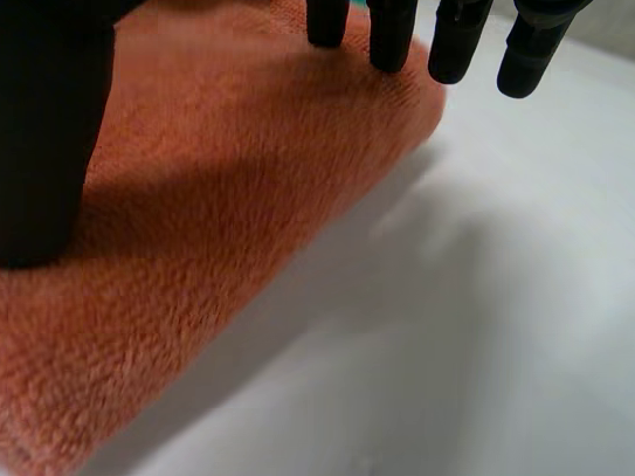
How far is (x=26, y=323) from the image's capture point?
0.097 m

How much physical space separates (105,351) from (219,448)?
0.038 metres

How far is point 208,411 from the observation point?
0.119 metres

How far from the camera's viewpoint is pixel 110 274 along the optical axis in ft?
0.362

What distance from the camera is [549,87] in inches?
15.68

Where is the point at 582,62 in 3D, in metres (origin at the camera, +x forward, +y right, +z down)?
(0.507, 0.290, -0.192)

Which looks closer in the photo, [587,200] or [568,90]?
[587,200]

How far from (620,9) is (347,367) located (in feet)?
2.085

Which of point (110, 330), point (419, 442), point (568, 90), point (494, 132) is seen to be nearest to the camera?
point (110, 330)

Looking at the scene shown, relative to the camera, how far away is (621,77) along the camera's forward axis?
48.1cm

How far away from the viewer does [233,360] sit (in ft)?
0.434

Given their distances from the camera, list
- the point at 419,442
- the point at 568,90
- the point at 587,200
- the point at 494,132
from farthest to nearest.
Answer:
the point at 568,90 > the point at 494,132 > the point at 587,200 > the point at 419,442

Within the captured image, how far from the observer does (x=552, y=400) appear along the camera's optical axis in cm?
14.1

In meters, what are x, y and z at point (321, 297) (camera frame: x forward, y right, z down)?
(0.157, 0.001, 0.020)

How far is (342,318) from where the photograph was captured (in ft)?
0.498

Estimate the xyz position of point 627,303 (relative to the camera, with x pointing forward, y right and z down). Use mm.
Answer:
(182, 121, 26)

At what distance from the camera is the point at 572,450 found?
128 mm

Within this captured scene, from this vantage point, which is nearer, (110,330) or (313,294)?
(110,330)

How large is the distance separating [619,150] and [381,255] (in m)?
0.224

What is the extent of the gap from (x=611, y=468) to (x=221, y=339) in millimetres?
113

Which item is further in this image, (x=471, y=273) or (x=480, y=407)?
(x=471, y=273)

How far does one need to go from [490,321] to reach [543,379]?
2.5cm

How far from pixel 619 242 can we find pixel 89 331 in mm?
224
